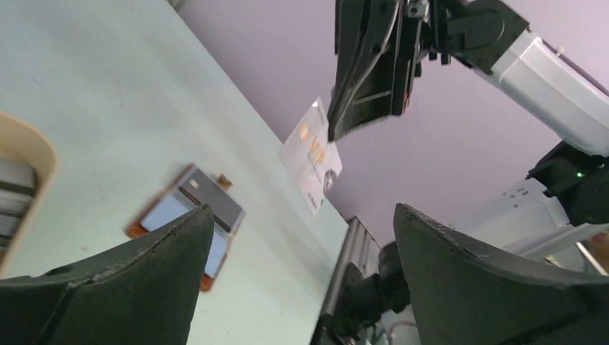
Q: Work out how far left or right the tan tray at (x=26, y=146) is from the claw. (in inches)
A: left 8.8
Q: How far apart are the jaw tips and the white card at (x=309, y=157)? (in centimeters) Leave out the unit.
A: 8.3
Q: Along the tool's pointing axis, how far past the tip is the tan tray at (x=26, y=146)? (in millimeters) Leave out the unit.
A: 92
